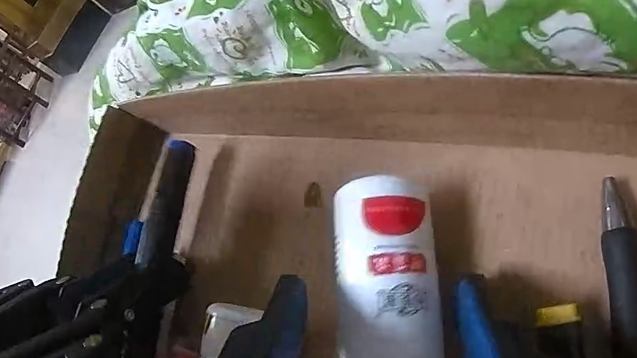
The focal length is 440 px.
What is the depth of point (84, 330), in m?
0.119
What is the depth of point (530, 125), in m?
0.125
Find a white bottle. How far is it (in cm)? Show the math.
Location: (382, 224)
Opposite edges: (339, 344), (442, 340)
Span in the image = sqrt((442 - 339)^2 + (344 - 340)^2) = 103 px
Actual span ≈ 2.8 cm
Distance = focal length * actual span / span in the image = 440 * 2.8 / 103 = 12.0 cm
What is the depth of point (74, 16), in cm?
201.1
